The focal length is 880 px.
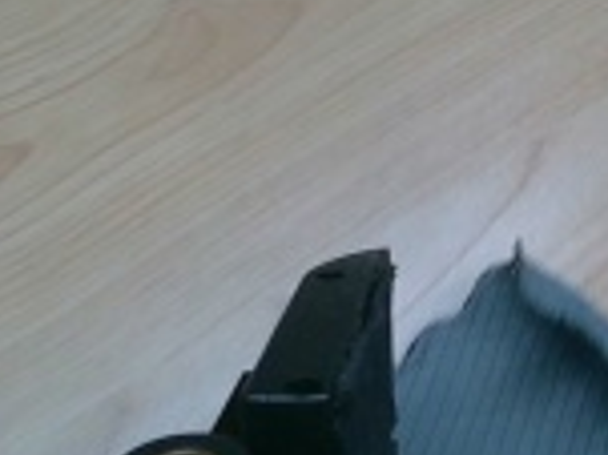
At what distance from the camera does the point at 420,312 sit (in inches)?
6.37

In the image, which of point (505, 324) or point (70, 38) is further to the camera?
point (70, 38)

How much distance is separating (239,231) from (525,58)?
0.257 ft

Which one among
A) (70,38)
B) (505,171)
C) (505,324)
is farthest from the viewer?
(70,38)

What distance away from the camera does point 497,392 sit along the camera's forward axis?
0.15 meters

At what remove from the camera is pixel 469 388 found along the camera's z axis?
0.15 m

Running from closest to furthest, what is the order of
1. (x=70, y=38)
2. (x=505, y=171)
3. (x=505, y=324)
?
(x=505, y=324), (x=505, y=171), (x=70, y=38)

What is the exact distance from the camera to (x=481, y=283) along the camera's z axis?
0.17 meters

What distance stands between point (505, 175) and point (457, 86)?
2.6 centimetres

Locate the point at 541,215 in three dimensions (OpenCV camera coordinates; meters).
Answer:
(0.049, -0.003, 0.174)

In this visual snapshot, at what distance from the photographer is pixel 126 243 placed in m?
0.17

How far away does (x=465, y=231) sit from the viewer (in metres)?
0.17

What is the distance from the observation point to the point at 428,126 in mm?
187

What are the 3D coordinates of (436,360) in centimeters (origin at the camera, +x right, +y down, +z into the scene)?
(2.4, 2.4, 15.6)

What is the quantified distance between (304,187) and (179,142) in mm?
27

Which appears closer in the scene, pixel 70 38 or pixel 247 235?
pixel 247 235

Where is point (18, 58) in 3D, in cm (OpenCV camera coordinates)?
(-5.8, -3.5, 19.7)

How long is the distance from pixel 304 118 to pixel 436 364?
62mm

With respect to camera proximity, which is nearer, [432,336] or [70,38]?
[432,336]

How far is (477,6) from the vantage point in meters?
0.21

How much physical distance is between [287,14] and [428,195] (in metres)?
0.06

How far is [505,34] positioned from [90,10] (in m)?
0.09

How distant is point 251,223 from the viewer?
0.17 m
